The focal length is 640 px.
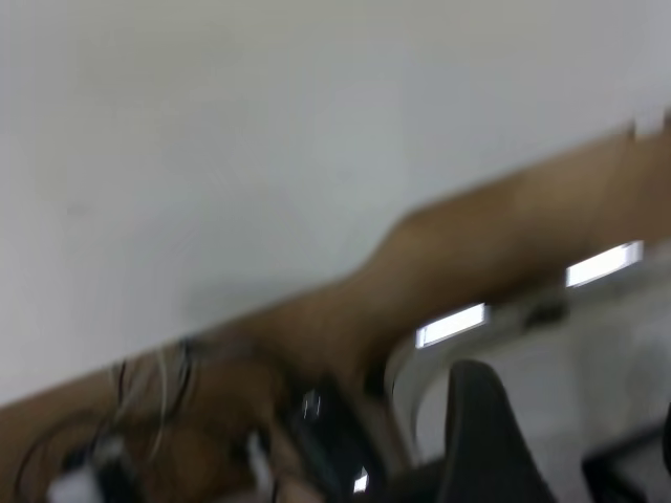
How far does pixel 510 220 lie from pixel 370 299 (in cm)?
11.2

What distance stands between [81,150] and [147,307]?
113mm

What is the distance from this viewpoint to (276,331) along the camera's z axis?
17.34 inches

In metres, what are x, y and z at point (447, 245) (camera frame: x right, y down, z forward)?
(0.073, -0.009, 0.447)

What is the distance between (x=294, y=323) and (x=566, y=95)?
9.67 inches

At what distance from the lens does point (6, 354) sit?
0.429 m

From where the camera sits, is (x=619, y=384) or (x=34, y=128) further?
(x=619, y=384)

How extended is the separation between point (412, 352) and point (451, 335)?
3.0 cm

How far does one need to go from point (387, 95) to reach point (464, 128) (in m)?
0.058

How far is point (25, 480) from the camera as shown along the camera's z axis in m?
0.436

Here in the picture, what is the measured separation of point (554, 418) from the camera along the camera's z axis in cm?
45.7

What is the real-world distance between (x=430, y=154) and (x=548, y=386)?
0.183m

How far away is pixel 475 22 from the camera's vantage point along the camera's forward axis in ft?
1.446

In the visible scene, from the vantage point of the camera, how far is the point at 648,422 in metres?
0.464

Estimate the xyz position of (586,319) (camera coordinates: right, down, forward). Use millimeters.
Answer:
(172, 42, 455)

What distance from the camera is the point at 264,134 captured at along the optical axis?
1.428ft

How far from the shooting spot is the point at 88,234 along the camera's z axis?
1.411 feet

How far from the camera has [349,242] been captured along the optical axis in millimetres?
442

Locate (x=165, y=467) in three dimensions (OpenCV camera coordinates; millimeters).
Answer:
(-121, 142, 441)
